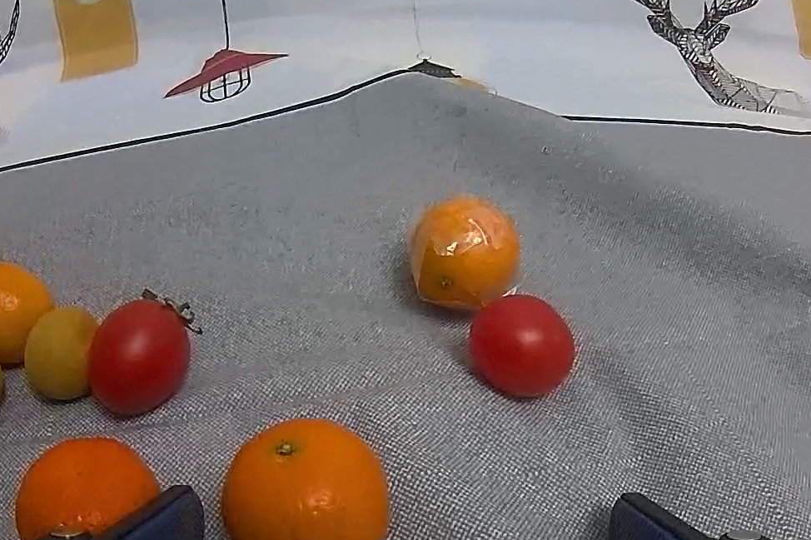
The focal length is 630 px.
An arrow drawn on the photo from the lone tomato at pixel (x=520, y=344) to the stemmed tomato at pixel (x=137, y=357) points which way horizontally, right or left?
left
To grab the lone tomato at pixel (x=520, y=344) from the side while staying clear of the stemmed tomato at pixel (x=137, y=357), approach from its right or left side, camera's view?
right
